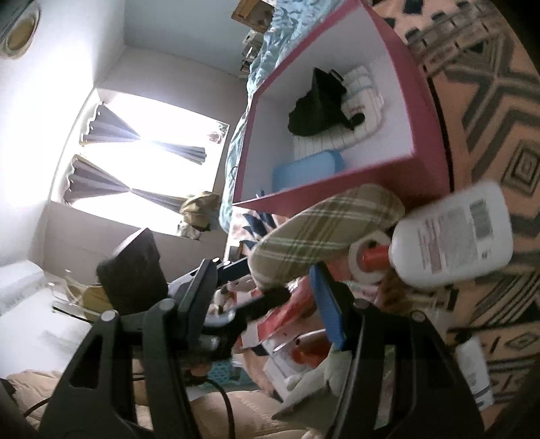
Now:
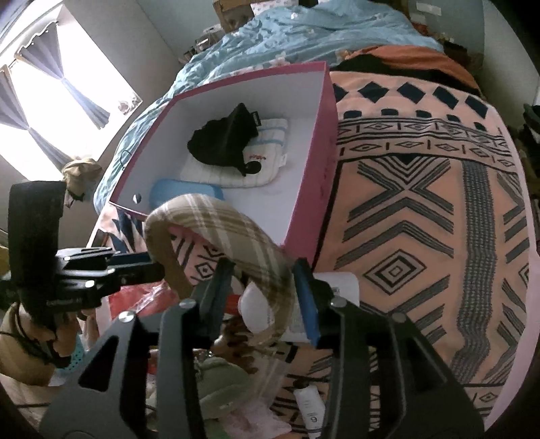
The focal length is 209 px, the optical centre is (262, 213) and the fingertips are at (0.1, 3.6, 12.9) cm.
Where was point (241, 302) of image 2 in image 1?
[391, 253]
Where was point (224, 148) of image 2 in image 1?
[322, 111]
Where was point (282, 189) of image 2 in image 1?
[393, 127]
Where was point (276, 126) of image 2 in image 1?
[358, 75]
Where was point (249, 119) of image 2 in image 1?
[330, 78]
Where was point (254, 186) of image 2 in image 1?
[366, 136]
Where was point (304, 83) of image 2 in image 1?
[355, 25]
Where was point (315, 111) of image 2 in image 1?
[381, 45]
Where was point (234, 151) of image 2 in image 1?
[331, 110]
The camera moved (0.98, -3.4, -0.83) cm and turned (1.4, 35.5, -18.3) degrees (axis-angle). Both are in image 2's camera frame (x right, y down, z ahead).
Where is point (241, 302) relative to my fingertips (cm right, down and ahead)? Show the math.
Match in image 1: (391, 253)
Lens distortion: large, but it has little effect on this depth
With the camera's turn undone = (391, 253) rotated by (-1.4, -35.5, 18.3) degrees = (233, 267)
Parallax in y = 267 - 302 = -35 px
Pixels from centre = 267 - 213 = 54 px
Depth = (focal length * move down - pixels from centre * move ahead) / parallax = (209 * (-3.4) - 54 * (-0.83)) / (-35) = (-710.6 - (-44.82)) / (-35) = -665.78 / (-35) = 19.0 cm
Right of the camera ~ -2.0 cm
Down from the camera ~ 8.7 cm
Offset = (right, down, depth) - fingertips = (-2.0, 8.7, 19.0) - (0.1, 3.6, 12.9) = (-2.1, 5.1, 6.1) cm
Would the fingertips close on that exact spot? no
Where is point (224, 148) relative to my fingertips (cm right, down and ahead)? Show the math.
Match in image 1: (322, 111)
Lens distortion: too large to triangulate
Depth ~ 26.2 cm
Right of the camera ~ -5.0 cm
Down from the camera ~ -8.5 cm
Offset = (right, down, depth) - fingertips = (-5.0, -8.5, 26.2) - (0.1, 3.6, 12.9) = (-5.1, -12.1, 13.3) cm
Would the fingertips close on that exact spot? no
